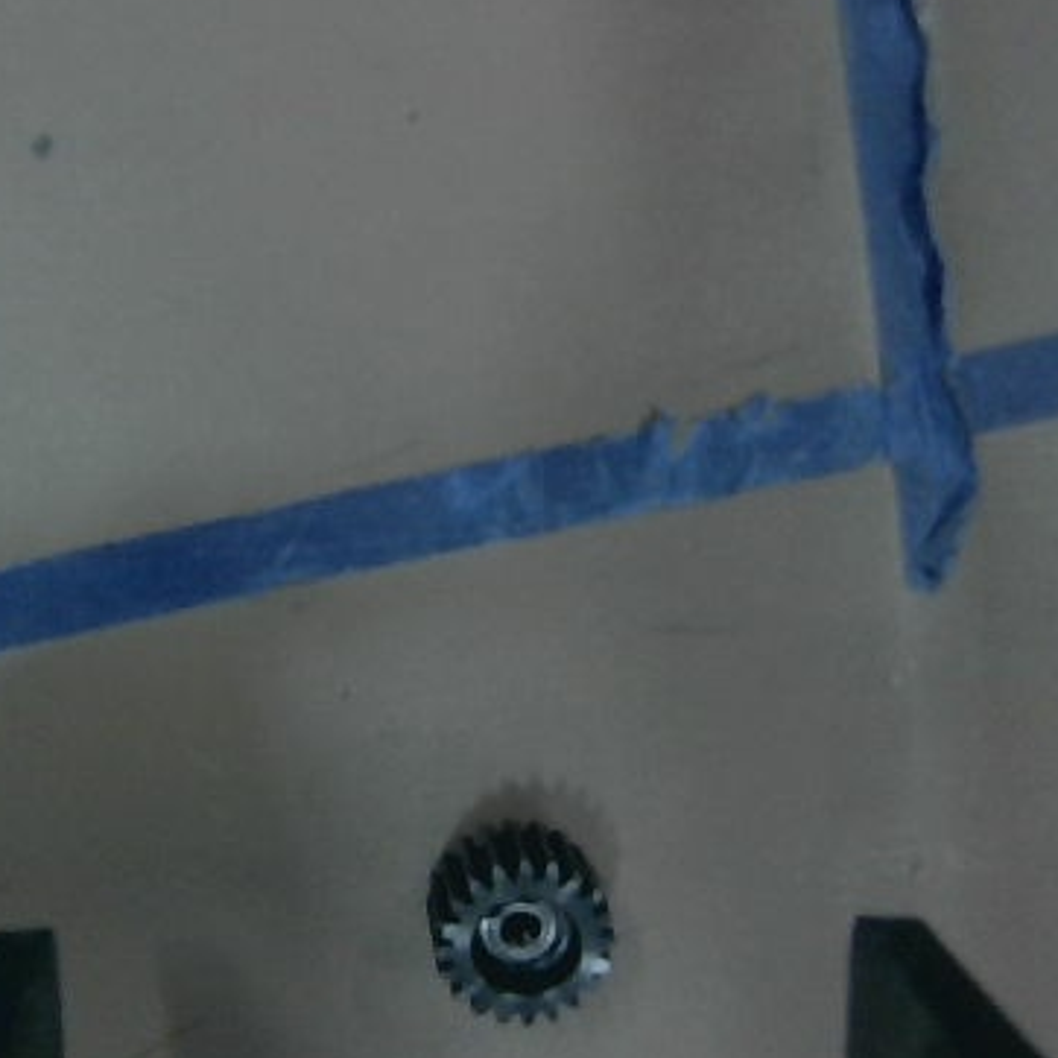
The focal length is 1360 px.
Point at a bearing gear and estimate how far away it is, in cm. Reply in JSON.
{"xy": [518, 904], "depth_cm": 16.5}
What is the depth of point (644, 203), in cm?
15.3
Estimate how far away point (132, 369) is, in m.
0.15
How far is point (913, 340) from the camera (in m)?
0.16
